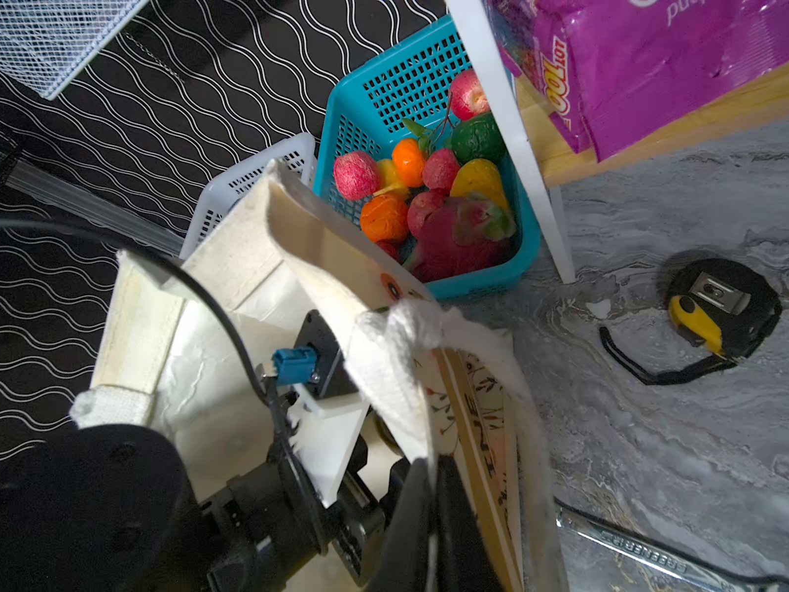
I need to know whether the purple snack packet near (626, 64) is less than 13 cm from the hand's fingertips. no
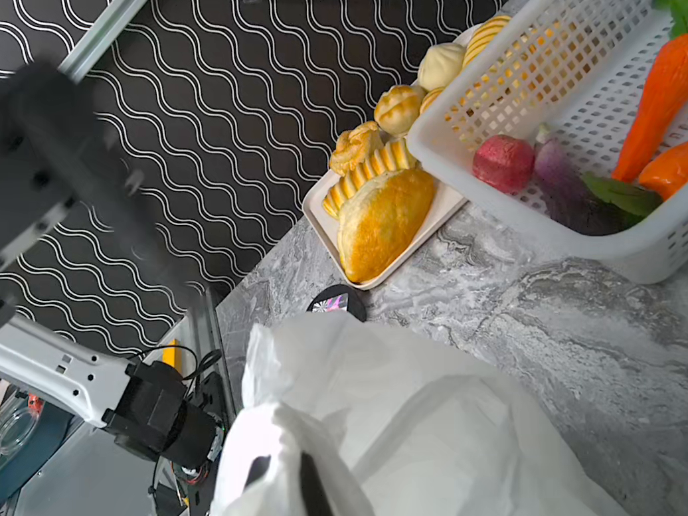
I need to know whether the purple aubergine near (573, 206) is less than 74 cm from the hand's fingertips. yes
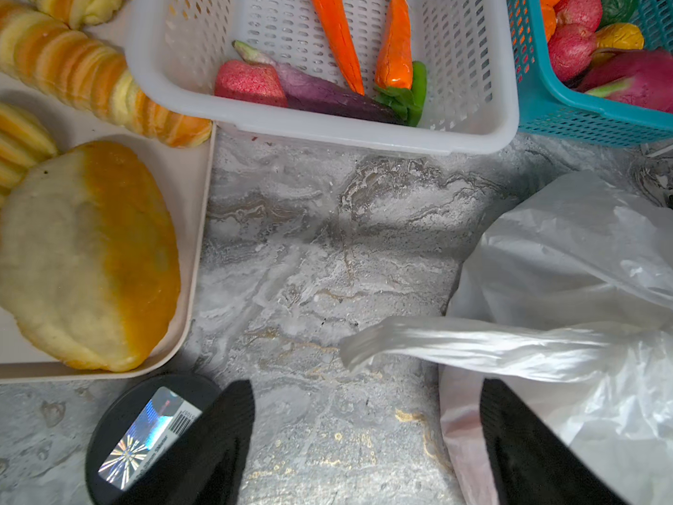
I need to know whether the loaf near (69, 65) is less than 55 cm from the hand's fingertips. yes
